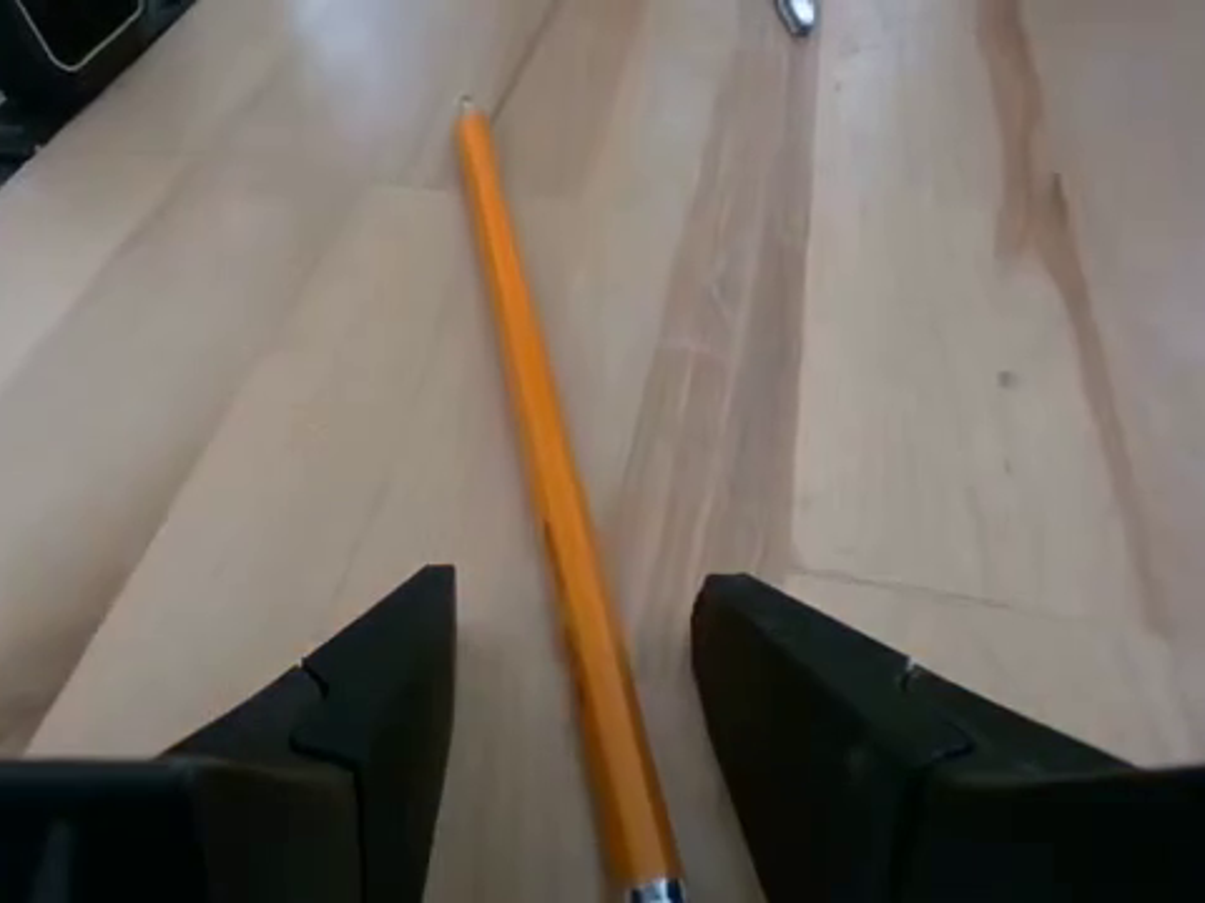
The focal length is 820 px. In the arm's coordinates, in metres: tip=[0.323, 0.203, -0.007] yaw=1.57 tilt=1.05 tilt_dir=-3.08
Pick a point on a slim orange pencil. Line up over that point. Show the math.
Slim orange pencil: at (540, 477)
Spot straight below the gripper: (573, 600)
Error right in the image ~ -0.004 m
Error up in the image ~ 0.021 m
Image right, in the arm's axes = (cos(yaw), sin(yaw)) = (cos(1.57), sin(1.57)) = (0.001, 1.000)
Image up, in the arm's axes = (-sin(yaw), cos(yaw)) = (-1.000, 0.001)
Move = error right * image right + error up * image up = -0.004 * (0.001, 1.000) + 0.021 * (-1.000, 0.001) = (-0.021, -0.004) m
New position = tip + move = (0.323, 0.203) + (-0.021, -0.004) = (0.302, 0.199) m
Distance to move = sqrt((-0.021)**2 + (-0.004)**2) = 0.021 m
Lined up to begin with (within 0.02 m)? 0.021 >= 0.02, so no
